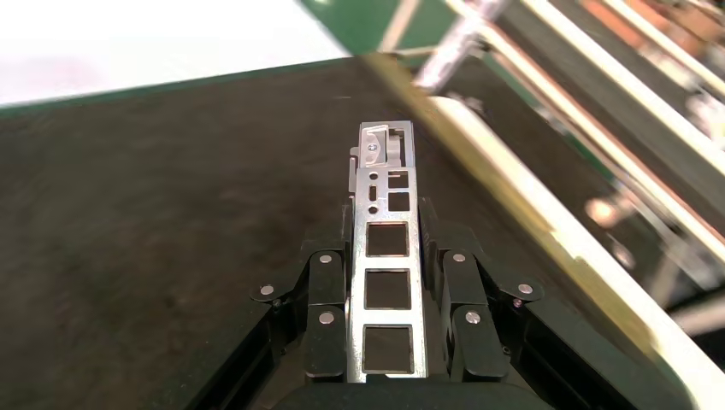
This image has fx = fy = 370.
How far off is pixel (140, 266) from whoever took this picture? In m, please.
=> approx. 0.219 m
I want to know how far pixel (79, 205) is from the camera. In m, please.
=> approx. 0.224 m
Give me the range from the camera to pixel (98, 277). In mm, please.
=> approx. 207 mm
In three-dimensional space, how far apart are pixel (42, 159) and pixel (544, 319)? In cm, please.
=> approx. 28.8 cm
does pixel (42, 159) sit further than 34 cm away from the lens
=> no
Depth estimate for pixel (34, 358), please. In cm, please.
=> approx. 17.7 cm
